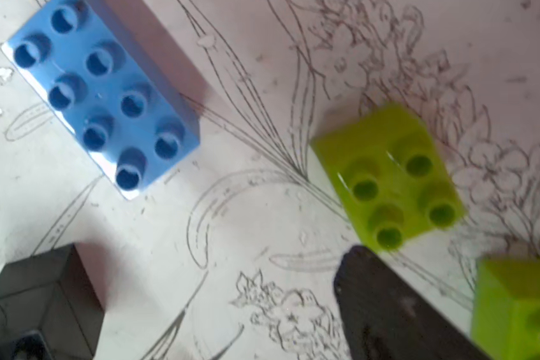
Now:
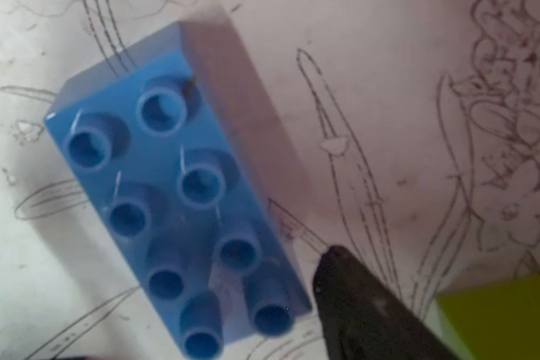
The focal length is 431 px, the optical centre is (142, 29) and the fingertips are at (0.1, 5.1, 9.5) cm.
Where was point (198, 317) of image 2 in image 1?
[122, 161]
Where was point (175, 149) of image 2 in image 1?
[80, 47]
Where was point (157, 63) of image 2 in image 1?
out of view
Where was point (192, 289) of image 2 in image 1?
[114, 142]
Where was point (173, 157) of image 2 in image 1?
[80, 52]
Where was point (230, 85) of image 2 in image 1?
[127, 12]
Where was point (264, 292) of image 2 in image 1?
[155, 131]
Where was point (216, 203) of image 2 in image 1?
[111, 75]
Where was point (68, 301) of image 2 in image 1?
[53, 199]
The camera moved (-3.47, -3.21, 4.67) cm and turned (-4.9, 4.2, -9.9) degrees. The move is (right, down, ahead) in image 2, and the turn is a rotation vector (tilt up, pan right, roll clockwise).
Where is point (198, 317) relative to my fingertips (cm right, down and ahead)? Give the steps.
In image 1: (122, 161)
Lens distortion: small
Without the rotation = (122, 161) rotated by (4.9, -4.2, 9.9) degrees = (72, 115)
Disparity in y = 115 − 317 = -202 px
Pixels from centre = 115 − 29 = 86 px
Depth = (focal length × move down − pixels from centre × move ahead) / disparity = (431 × (-3.21) − 86 × 4.67) / (-202) = (-1383.51 − 401.62) / (-202) = -1785.13 / (-202) = 8.8 cm
Right of the camera ≈ 1.2 cm
Down from the camera ≈ 5.5 cm
Offset = (right, down, depth) − fingertips = (1.2, 5.5, 8.8) − (0.1, 5.1, 9.5) = (1.1, 0.4, -0.7) cm
Is that point where the fingertips would close? yes
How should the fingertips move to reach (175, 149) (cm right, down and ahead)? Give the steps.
In image 1: (80, 47)
Lens distortion: small
Without the rotation = (80, 47) rotated by (4.9, -4.2, 9.9) degrees = (48, -4)
Disparity in y = -4 − 149 = -153 px
Pixels from centre = -4 − 29 = -33 px
Depth = (focal length × move down − pixels from centre × move ahead) / disparity = (431 × (-3.21) − (-33) × 4.67) / (-153) = (-1383.51 − (-154.11)) / (-153) = -1229.4 / (-153) = 8.0 cm
Right of the camera = (x − centre x) × depth / focal length = (175 − 142) × 8.0 / 431 = 0.6 cm
Down from the camera = (y − centre y) × depth / focal length = (149 − 29) × 8.0 / 431 = 2.2 cm
Offset = (right, down, depth) − fingertips = (0.6, 2.2, 8.0) − (0.1, 5.1, 9.5) = (0.5, -2.9, -1.5) cm
Is that point where the fingertips would close? no
